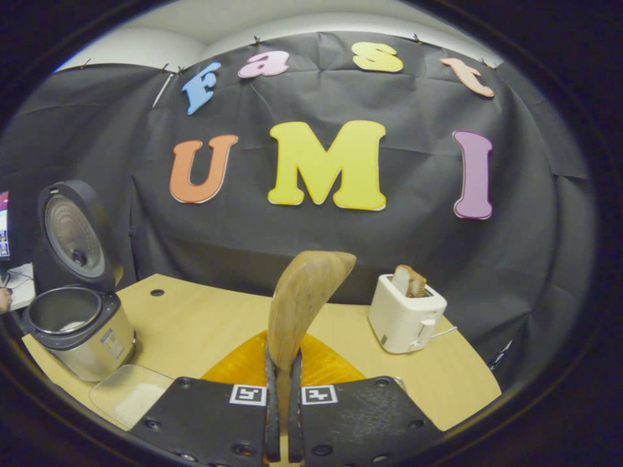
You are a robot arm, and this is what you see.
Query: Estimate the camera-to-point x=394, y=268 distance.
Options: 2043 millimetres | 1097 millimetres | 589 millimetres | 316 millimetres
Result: 589 millimetres
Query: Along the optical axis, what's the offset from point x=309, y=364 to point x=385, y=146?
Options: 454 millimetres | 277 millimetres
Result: 454 millimetres
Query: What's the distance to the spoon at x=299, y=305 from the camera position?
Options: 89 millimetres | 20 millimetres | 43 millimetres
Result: 89 millimetres
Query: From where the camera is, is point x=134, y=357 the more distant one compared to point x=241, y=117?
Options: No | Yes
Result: No
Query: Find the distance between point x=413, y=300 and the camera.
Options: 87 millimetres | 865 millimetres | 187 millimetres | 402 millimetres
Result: 402 millimetres
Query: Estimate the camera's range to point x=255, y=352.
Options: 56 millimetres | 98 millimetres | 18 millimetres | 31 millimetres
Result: 98 millimetres
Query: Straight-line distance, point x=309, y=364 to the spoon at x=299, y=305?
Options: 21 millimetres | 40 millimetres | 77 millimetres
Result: 40 millimetres
